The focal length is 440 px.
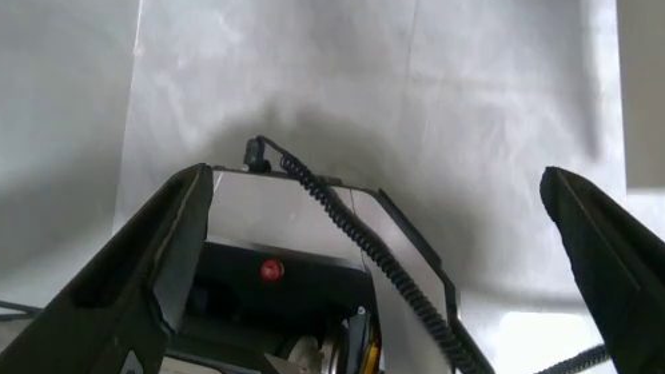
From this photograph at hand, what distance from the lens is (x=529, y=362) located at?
2.291ft

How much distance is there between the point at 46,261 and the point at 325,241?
579 millimetres

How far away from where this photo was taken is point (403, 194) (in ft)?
2.476

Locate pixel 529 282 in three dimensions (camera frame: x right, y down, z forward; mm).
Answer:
(322, 156, 699)

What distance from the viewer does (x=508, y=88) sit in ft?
2.335

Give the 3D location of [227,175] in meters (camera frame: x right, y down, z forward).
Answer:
(-0.137, -0.015, 0.580)

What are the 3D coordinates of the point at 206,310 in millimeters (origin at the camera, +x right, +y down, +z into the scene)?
(-166, 164, 583)

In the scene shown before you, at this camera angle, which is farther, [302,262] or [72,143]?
[72,143]

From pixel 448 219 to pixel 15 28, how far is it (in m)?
0.745

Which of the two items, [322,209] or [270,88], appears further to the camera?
[270,88]

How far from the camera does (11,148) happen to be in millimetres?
711

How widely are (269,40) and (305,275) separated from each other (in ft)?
1.596

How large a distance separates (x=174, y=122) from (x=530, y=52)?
2.218ft

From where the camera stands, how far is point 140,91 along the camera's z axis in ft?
3.000

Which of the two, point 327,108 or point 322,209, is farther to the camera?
point 327,108

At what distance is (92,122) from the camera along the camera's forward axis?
84.4 centimetres

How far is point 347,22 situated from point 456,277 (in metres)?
0.488

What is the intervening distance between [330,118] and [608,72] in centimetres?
45.9

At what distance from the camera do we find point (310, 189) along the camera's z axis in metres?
0.537

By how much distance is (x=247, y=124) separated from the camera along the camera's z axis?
0.841 m

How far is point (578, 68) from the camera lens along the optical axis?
683mm
